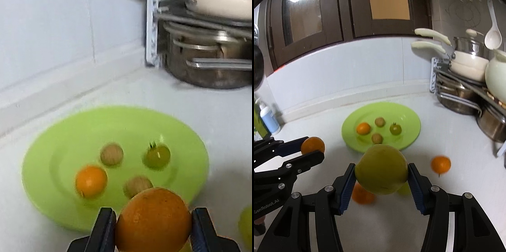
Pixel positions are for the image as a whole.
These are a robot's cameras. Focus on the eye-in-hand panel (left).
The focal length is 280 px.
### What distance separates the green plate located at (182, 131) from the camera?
364 millimeters.

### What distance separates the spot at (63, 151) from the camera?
357 millimeters.

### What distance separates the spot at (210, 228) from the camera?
94 millimeters.

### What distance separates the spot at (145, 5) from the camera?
553 millimeters.

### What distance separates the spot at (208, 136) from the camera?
384 millimeters.

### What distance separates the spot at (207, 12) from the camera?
458 millimeters.

